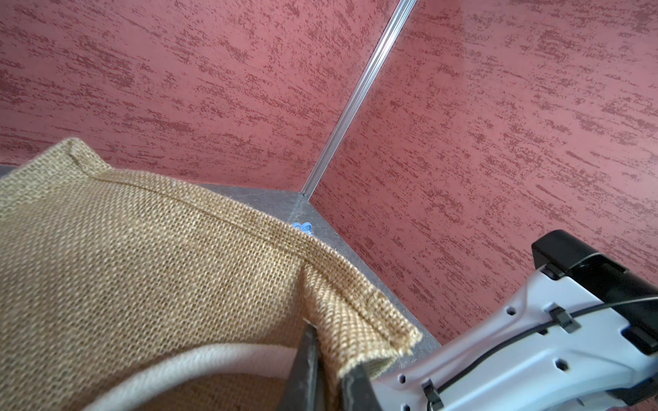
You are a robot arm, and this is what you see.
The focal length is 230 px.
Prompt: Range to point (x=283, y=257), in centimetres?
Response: 12.6 cm

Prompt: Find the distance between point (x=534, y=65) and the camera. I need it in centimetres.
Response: 57.0 cm

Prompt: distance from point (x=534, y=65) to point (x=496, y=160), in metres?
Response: 0.225 m

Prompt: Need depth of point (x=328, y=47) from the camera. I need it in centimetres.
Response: 66.6 cm

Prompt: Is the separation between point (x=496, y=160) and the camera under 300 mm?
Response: no

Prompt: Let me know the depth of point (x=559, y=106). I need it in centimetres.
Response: 54.3 cm

